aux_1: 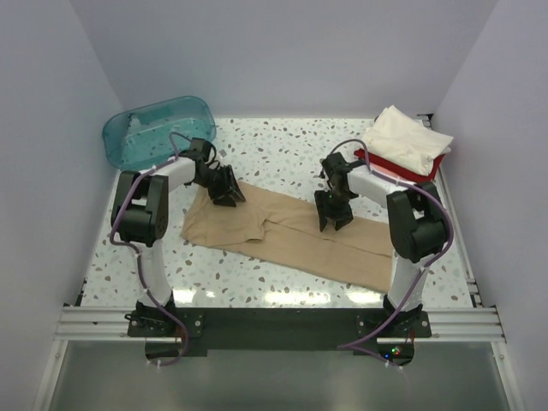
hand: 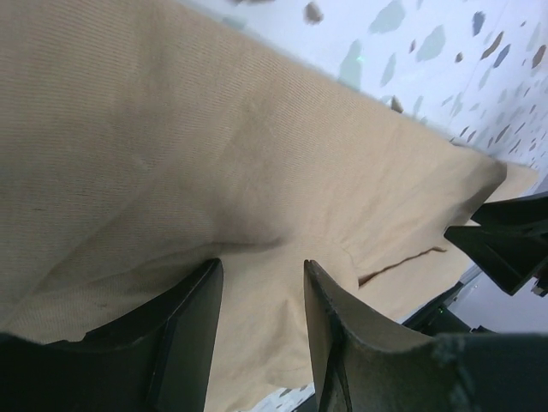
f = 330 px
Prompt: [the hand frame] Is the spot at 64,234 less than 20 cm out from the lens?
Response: Yes.

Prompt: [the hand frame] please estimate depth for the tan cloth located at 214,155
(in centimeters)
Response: 11.5 cm.

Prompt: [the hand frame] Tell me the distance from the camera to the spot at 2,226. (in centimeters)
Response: 8.5 cm.

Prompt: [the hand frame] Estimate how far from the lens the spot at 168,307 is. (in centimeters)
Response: 8.8 cm.

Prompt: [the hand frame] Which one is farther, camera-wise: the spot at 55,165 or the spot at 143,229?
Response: The spot at 143,229.

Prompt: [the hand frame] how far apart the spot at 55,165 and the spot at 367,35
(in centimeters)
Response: 11.8 cm.

